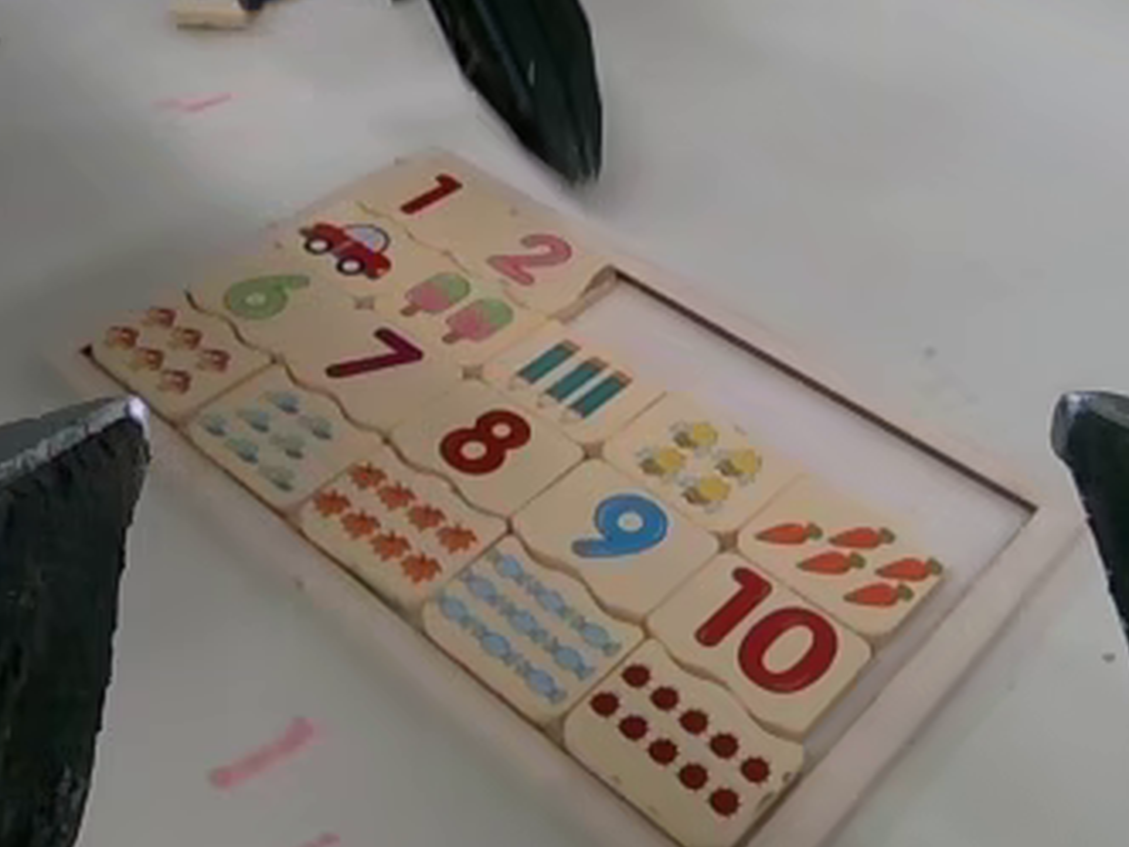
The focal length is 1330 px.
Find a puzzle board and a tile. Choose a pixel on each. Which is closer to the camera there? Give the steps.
Puzzle board: at (692, 583), depth ≈ 26.2 cm
Tile: at (661, 736), depth ≈ 23.6 cm
Comparison: 23.6 < 26.2
Closer to the camera: tile
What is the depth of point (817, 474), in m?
0.285
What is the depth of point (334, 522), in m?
0.273
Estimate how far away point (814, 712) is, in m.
0.240
